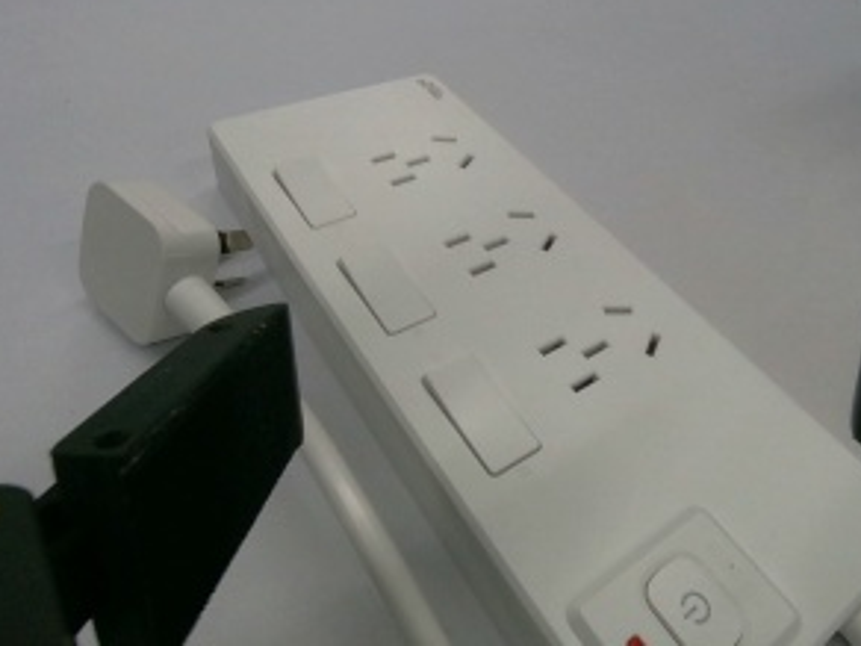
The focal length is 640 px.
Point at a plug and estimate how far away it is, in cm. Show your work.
Location: (148, 258)
Edge pixels: (119, 322), (181, 205)
Size in pixels = √((181 − 119)² + (322 − 205)²) = 132 px
Actual size ≈ 3.5 cm
Distance from the camera = focal length × actual size ÷ size in pixels = 640 × 3.5 ÷ 132 = 17.0 cm
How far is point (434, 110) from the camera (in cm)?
22.6
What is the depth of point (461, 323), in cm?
16.2
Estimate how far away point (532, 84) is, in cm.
29.7
